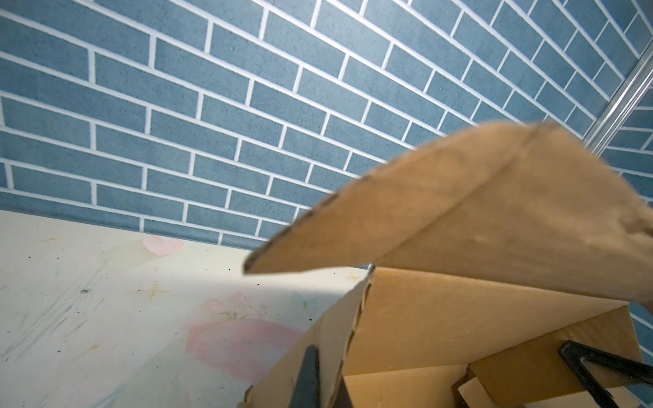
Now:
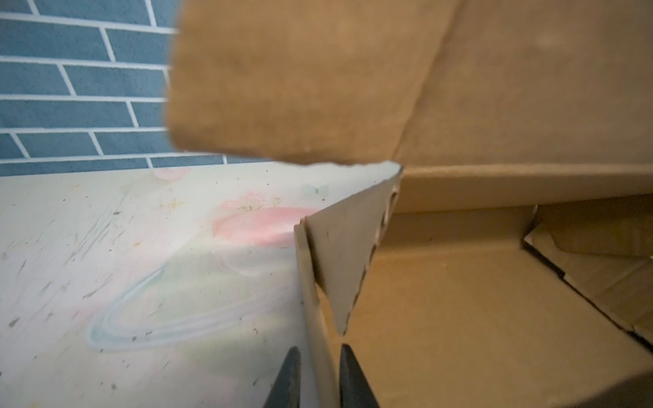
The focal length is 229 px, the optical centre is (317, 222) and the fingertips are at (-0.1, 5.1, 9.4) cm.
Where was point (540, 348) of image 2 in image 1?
out of view
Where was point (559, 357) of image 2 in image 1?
out of view
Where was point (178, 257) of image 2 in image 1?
[137, 380]
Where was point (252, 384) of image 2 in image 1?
out of view
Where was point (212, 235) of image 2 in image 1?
[185, 349]
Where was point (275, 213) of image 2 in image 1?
[258, 328]
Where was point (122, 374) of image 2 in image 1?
out of view
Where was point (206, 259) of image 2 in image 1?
[170, 389]
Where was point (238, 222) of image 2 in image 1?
[217, 335]
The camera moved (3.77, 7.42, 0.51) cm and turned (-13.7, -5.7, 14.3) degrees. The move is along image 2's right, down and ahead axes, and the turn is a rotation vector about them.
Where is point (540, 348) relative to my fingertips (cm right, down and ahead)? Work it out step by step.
Match in image 1: out of view, so can't triangulate
Depth ≈ 18.1 cm
Right of the camera ≈ 17.7 cm
Down from the camera ≈ 9.2 cm
From the fingertips = (right, down, depth) - fingertips = (17.7, 9.2, 18.1) - (-0.1, 5.1, 9.4) = (17.8, 4.1, 8.7) cm
Between the fingers? no
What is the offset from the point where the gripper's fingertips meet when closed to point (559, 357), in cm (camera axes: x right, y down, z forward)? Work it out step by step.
Match in image 1: out of view, so can't triangulate
Depth ≈ 17.7 cm
Right of the camera ≈ 18.9 cm
Down from the camera ≈ 9.6 cm
From the fingertips = (right, down, depth) - fingertips = (18.9, 9.6, 17.7) - (-0.1, 5.1, 9.4) = (19.0, 4.5, 8.3) cm
Between the fingers? no
